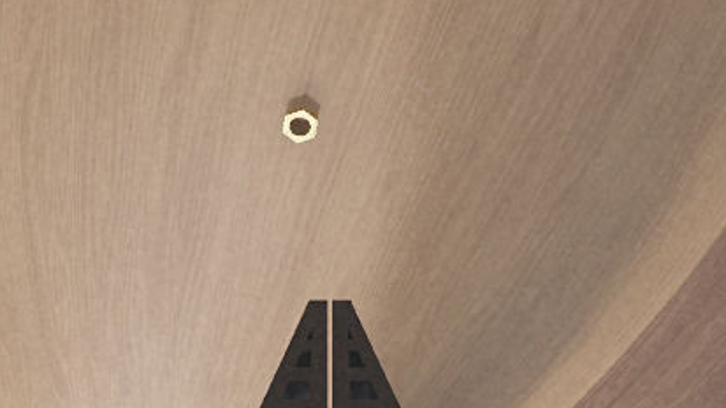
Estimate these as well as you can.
> What's the sideways correction so the jaws line up with the nut near (296, 131)?
Left by 14 millimetres.
> Along the tool's pointing axis, how far past the tip is the nut near (296, 131)?
104 millimetres.
> Should the end effector go left or right so it's aligned with the spot at (577, 167)?
Right.
